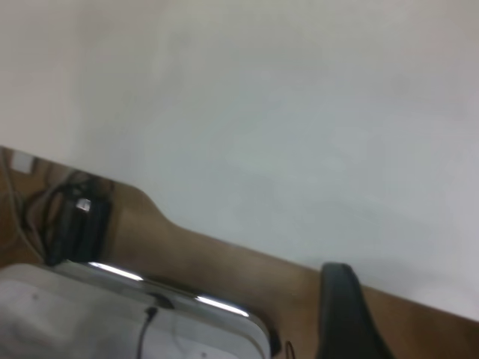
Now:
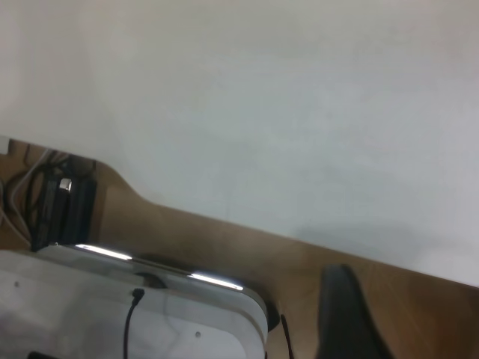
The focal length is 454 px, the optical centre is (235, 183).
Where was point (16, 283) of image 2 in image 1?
[35, 296]
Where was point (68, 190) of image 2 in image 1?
[85, 210]
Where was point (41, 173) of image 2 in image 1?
[60, 193]
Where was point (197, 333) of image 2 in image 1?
[203, 354]
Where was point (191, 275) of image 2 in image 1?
[198, 298]
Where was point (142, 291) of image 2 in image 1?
[156, 310]
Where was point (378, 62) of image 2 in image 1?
[384, 110]
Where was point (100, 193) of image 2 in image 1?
[115, 214]
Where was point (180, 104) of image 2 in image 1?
[206, 138]
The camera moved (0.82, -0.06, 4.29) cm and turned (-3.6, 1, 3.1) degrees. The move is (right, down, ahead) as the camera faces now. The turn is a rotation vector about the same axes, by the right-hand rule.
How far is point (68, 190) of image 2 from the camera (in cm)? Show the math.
Same point in image 1: (85, 210)
Lens distortion: small
Without the rotation = (85, 210) rotated by (3.6, -1, -3.1) degrees = (77, 190)
Parallax in x = 77 - 68 = 9 px, too small to triangulate
Depth by eye ≈ 126.1 cm
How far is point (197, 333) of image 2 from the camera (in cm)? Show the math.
Same point in image 1: (203, 354)
Lens distortion: small
Without the rotation = (203, 354) rotated by (3.6, -1, -3.1) degrees = (204, 324)
Parallax in y = 324 - 333 = -9 px, too small to triangulate
Depth by eye ≈ 68.3 cm
